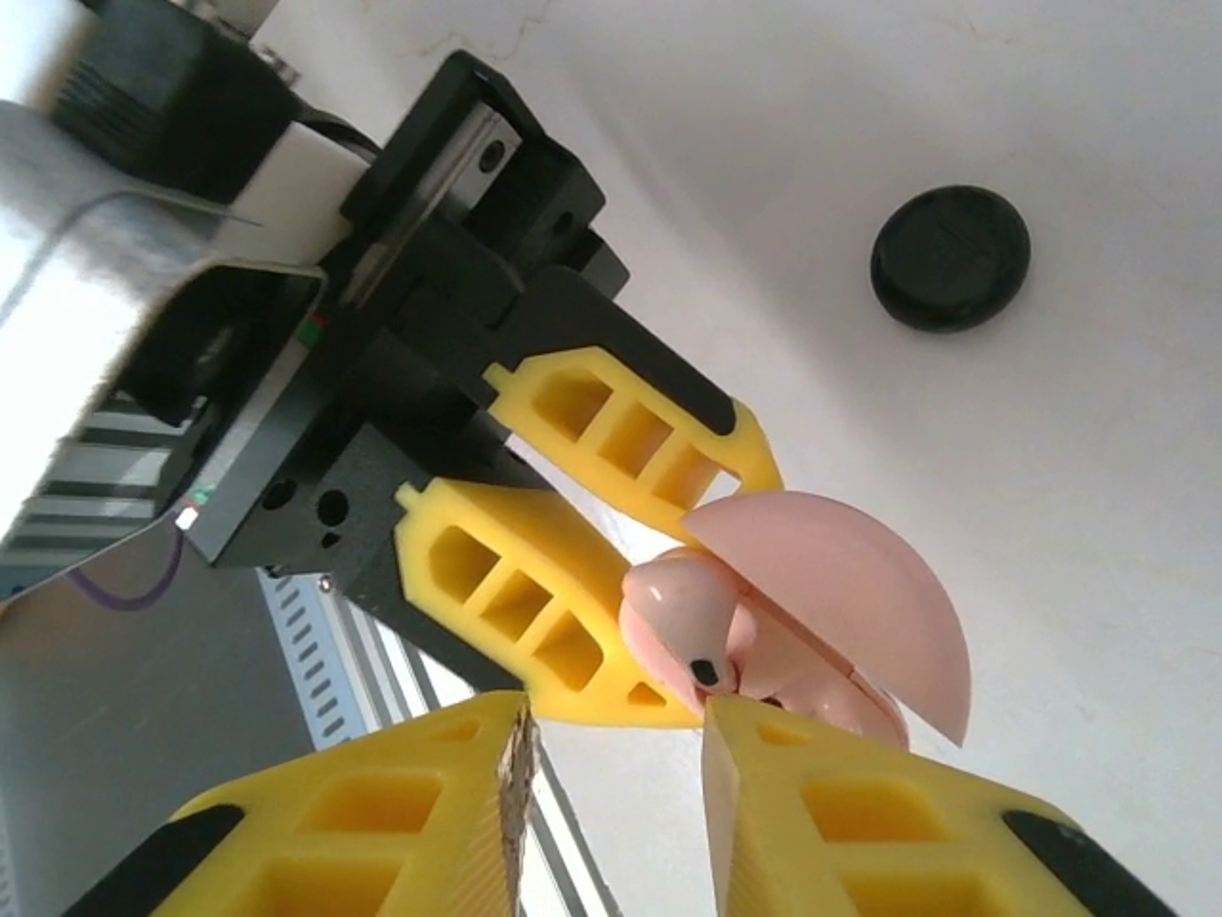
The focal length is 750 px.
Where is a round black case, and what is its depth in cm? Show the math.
Pixel: (949, 256)
Opposite edges: (950, 186), (950, 331)
Size in the image = 331 - 186 = 145 px
Actual size ~ 4.8 cm
Depth = focal length * actual size / size in the image = 750 * 4.8 / 145 = 24.8 cm
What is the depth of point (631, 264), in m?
0.328
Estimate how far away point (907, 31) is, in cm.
27.7
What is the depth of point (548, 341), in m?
0.116
